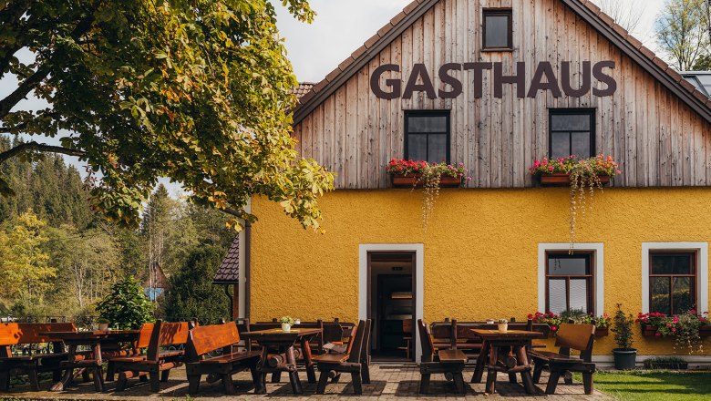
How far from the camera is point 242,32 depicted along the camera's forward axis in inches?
453

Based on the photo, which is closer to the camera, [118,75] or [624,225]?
[118,75]

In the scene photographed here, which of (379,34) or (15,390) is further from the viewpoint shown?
(379,34)

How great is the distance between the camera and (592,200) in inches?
561

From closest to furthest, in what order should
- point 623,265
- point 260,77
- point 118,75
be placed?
point 118,75
point 260,77
point 623,265

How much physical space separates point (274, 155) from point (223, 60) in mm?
1661

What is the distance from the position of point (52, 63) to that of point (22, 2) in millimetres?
901

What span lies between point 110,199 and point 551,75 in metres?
8.99

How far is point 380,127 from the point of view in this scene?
14.7 metres

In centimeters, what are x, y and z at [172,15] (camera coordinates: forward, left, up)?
(911, 232, 235)

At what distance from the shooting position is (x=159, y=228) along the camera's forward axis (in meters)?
65.9

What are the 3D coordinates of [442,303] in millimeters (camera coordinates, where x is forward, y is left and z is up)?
(14383, -1742, -2071)

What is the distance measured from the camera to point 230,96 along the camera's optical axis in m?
11.3

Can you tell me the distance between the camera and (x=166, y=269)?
2623 inches

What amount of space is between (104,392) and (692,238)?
11101 millimetres

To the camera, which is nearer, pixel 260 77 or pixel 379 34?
pixel 260 77

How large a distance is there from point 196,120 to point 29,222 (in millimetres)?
46610

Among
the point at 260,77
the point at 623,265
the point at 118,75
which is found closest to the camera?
the point at 118,75

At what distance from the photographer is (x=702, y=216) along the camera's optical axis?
46.3ft

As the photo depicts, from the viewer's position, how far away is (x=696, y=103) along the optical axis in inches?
555

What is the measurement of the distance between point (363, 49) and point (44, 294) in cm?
5266

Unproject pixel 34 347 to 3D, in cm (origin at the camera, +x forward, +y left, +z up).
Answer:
(1916, 857, -392)

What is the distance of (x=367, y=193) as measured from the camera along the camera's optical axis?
14617 millimetres
